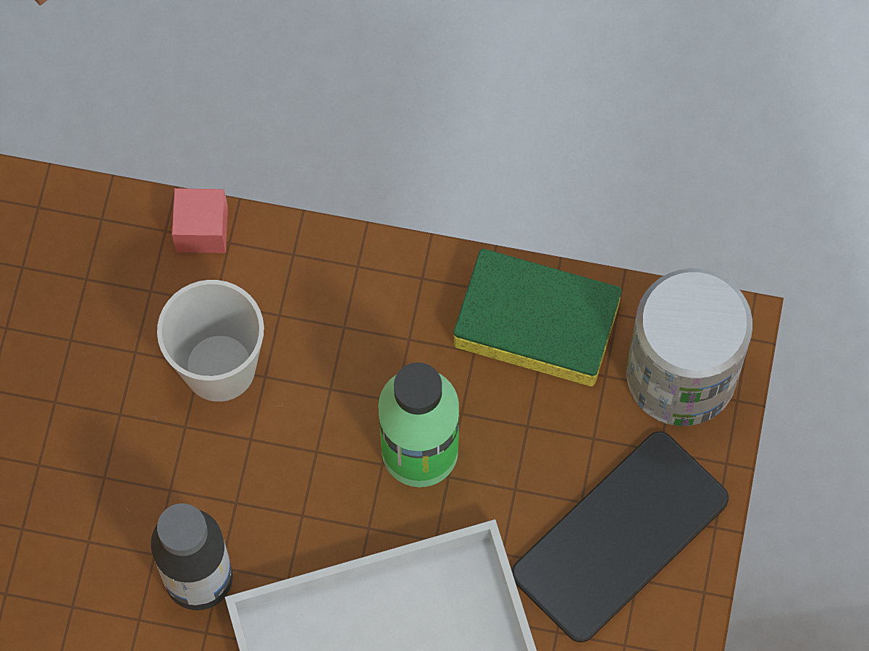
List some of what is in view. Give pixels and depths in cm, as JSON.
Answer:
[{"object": "bottle", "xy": [418, 425], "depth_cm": 176.1}]

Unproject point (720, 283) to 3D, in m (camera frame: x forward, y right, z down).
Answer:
(1.795, 0.182, -0.027)

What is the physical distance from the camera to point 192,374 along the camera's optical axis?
181.1 centimetres

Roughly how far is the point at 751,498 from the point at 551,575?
2.538ft

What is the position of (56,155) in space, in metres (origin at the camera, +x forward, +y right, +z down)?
(2.695, -0.361, -0.162)

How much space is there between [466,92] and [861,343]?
0.448m

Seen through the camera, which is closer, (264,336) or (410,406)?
(410,406)

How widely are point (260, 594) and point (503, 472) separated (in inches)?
7.20

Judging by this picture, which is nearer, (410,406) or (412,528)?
(410,406)

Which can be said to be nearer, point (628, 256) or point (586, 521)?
point (586, 521)

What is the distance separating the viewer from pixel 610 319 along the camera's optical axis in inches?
73.75

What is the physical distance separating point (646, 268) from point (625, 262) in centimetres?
2.1

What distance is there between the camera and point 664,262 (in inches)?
104.60

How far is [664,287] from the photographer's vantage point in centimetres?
179.4

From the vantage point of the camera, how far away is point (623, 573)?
183.7cm

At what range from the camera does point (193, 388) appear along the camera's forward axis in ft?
6.110

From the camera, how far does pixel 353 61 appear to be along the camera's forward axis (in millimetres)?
2727

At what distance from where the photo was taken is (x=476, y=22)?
2.740 meters
